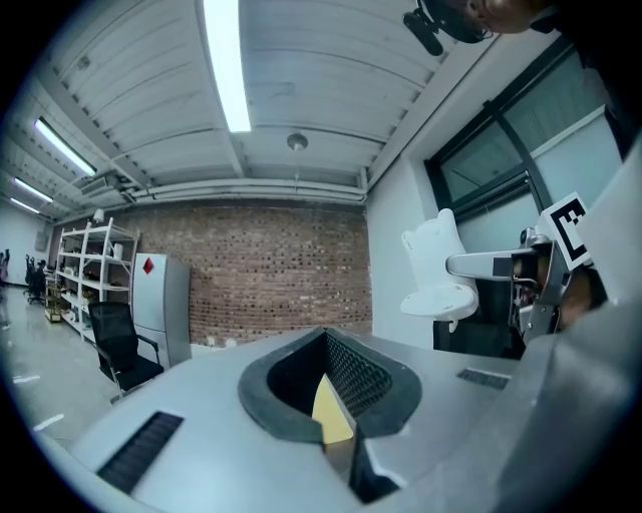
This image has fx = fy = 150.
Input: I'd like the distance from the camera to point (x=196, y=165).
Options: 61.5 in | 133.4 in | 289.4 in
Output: 61.5 in
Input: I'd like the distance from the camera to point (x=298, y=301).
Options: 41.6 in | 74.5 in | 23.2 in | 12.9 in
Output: 74.5 in
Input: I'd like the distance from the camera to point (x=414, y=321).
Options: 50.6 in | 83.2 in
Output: 50.6 in
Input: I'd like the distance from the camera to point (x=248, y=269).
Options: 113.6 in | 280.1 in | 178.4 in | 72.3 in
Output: 72.3 in
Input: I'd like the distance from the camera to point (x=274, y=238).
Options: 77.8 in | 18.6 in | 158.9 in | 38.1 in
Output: 77.8 in
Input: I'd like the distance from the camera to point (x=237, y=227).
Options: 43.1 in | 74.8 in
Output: 74.8 in
